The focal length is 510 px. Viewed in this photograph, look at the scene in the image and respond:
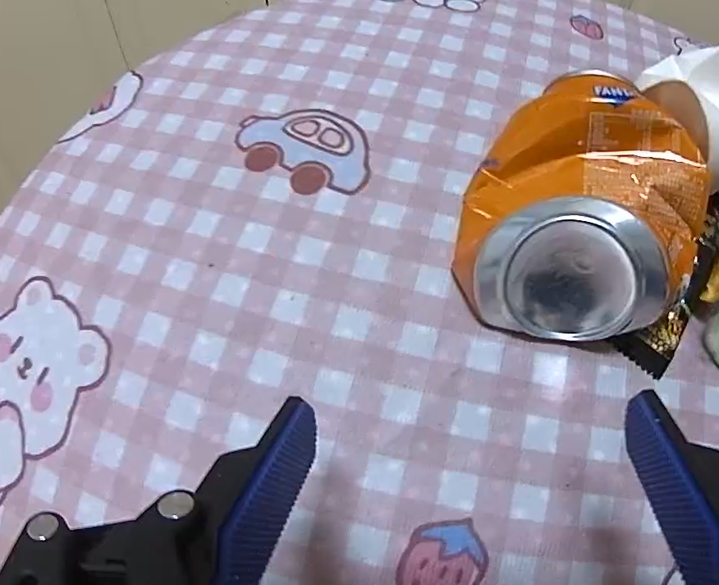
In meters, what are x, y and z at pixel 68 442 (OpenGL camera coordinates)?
(-0.113, -0.056, -0.163)

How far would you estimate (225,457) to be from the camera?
0.317ft

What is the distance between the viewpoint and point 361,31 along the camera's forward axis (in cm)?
25.8

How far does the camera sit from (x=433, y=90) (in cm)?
23.4

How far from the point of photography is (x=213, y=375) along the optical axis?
0.174 metres

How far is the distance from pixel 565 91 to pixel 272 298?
13.5cm

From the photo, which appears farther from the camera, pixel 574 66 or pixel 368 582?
pixel 574 66

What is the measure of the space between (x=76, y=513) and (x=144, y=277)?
9.6 cm

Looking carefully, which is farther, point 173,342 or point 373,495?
point 173,342

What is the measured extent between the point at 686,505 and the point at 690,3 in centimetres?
80.6

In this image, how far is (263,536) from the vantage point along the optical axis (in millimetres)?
86

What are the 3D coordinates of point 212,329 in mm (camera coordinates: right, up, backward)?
(-55, -14, -182)

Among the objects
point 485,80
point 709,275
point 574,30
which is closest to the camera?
point 709,275

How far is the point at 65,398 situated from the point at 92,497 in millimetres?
39

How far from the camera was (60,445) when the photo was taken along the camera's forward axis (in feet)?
0.532

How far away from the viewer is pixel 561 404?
6.43 inches

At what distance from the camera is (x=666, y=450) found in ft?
0.268

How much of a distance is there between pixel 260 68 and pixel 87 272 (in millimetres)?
135

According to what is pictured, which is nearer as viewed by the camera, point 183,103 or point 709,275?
point 709,275

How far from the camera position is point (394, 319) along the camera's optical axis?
181mm

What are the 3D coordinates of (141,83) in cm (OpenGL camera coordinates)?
(-12.7, 11.2, -24.8)

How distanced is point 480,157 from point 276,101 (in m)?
0.103

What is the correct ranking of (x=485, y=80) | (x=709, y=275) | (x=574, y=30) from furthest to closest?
(x=574, y=30) → (x=485, y=80) → (x=709, y=275)
